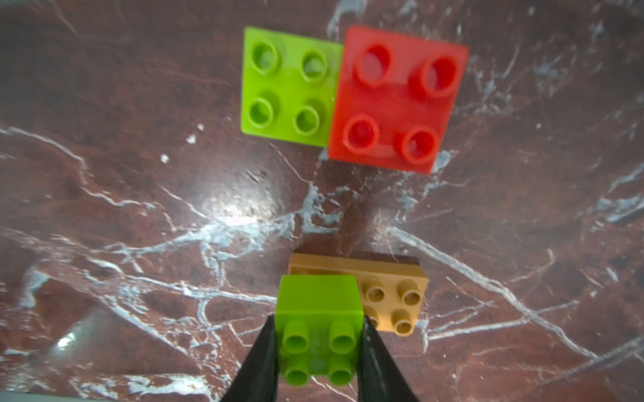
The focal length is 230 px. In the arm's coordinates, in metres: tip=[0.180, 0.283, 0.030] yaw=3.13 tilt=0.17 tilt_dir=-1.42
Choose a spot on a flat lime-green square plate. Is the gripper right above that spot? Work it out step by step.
Flat lime-green square plate: at (288, 86)
Going straight down, the gripper lands at: (317, 326)
Gap right in the picture ≈ -0.011 m
Gap up in the picture ≈ 0.088 m
Picture right, in the arm's axes = (cos(yaw), sin(yaw)) = (cos(3.13), sin(3.13)) = (-1.000, 0.012)
Picture up, in the arm's axes = (-sin(yaw), cos(yaw)) = (-0.012, -1.000)
Move = gap right · picture right + gap up · picture up = -0.011 · (-1.000, 0.012) + 0.088 · (-0.012, -1.000) = (0.010, -0.088) m
Goal = tip + move = (0.180, 0.283) + (0.010, -0.088) = (0.190, 0.195) m
Distance to move = √(0.010² + (-0.088)²) = 0.089 m
Lined up (within 0.02 m)? 0.089 ≥ 0.02, so no
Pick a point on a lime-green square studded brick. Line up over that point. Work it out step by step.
Lime-green square studded brick: at (319, 302)
Going straight down, the gripper lands at: (317, 326)
Gap right in the picture ≈ 0.001 m
Gap up in the picture ≈ 0.016 m
Picture right, in the arm's axes = (cos(yaw), sin(yaw)) = (cos(3.13), sin(3.13)) = (-1.000, 0.012)
Picture up, in the arm's axes = (-sin(yaw), cos(yaw)) = (-0.012, -1.000)
Move = gap right · picture right + gap up · picture up = 0.001 · (-1.000, 0.012) + 0.016 · (-0.012, -1.000) = (-0.001, -0.016) m
Goal = tip + move = (0.180, 0.283) + (-0.001, -0.016) = (0.179, 0.267) m
Distance to move = √((-0.001)² + (-0.016)²) = 0.016 m
Lined up to begin with (within 0.02 m)? 0.016 < 0.02, so yes
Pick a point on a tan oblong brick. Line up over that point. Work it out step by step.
Tan oblong brick: at (394, 296)
Going straight down, the gripper lands at: (317, 326)
Gap right in the picture ≈ 0.035 m
Gap up in the picture ≈ 0.004 m
Picture right, in the arm's axes = (cos(yaw), sin(yaw)) = (cos(3.13), sin(3.13)) = (-1.000, 0.012)
Picture up, in the arm's axes = (-sin(yaw), cos(yaw)) = (-0.012, -1.000)
Move = gap right · picture right + gap up · picture up = 0.035 · (-1.000, 0.012) + 0.004 · (-0.012, -1.000) = (-0.035, -0.004) m
Goal = tip + move = (0.180, 0.283) + (-0.035, -0.004) = (0.145, 0.279) m
Distance to move = √((-0.035)² + (-0.004)²) = 0.035 m
Lined up to begin with (within 0.02 m)? 0.035 ≥ 0.02, so no
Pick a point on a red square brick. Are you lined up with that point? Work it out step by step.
Red square brick: at (397, 97)
Going straight down, the gripper lands at: (317, 326)
Gap right in the picture ≈ 0.021 m
Gap up in the picture ≈ 0.082 m
Picture right, in the arm's axes = (cos(yaw), sin(yaw)) = (cos(3.13), sin(3.13)) = (-1.000, 0.012)
Picture up, in the arm's axes = (-sin(yaw), cos(yaw)) = (-0.012, -1.000)
Move = gap right · picture right + gap up · picture up = 0.021 · (-1.000, 0.012) + 0.082 · (-0.012, -1.000) = (-0.022, -0.082) m
Goal = tip + move = (0.180, 0.283) + (-0.022, -0.082) = (0.158, 0.201) m
Distance to move = √((-0.022)² + (-0.082)²) = 0.085 m
Lined up (within 0.02 m)? 0.085 ≥ 0.02, so no
